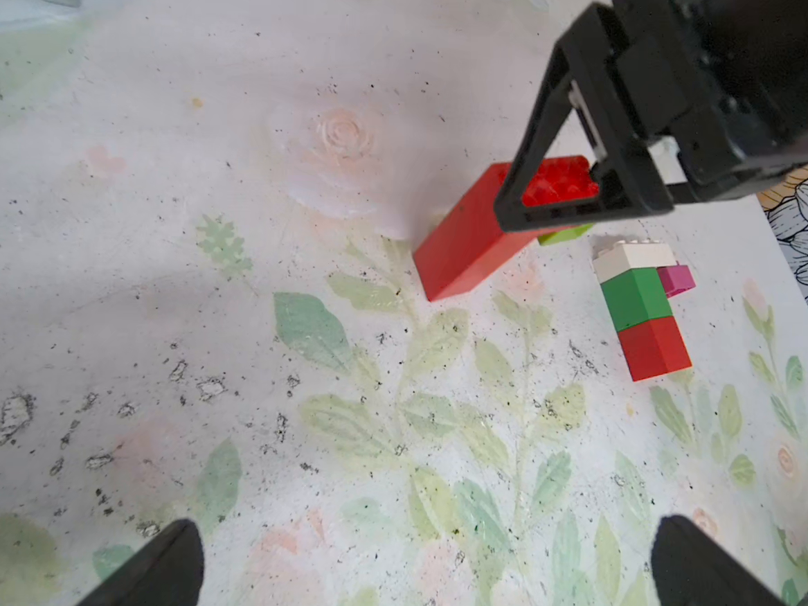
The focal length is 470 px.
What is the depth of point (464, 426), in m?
0.275
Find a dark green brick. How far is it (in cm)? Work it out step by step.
Position in the image: (635, 292)
Edges: (608, 306), (663, 288)
Apparent size = √((663 - 608)² + (306 - 288)²) = 58 px
Real size ≈ 4.3 cm
Depth = focal length · real size / apparent size = 470 · 4.3 / 58 = 34.8 cm
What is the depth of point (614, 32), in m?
0.156
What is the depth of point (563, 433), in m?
0.310
